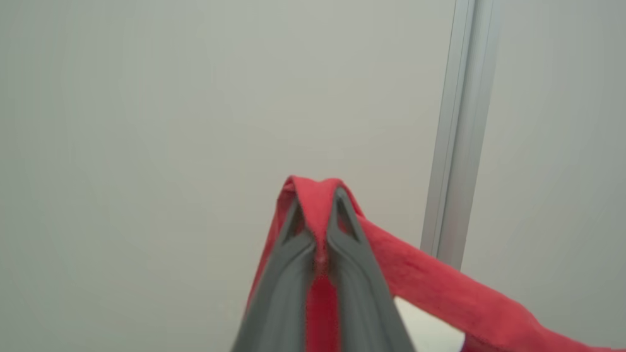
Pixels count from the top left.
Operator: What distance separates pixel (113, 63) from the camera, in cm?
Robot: ~33.5cm
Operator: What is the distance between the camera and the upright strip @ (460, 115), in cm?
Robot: ~40.2cm
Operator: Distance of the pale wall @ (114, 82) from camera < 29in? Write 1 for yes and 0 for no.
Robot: 1
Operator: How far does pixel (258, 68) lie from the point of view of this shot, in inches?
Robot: ~14.1in
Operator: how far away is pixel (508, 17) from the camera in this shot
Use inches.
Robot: ~15.7in
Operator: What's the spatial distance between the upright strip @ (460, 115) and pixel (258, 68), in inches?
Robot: ~10.5in
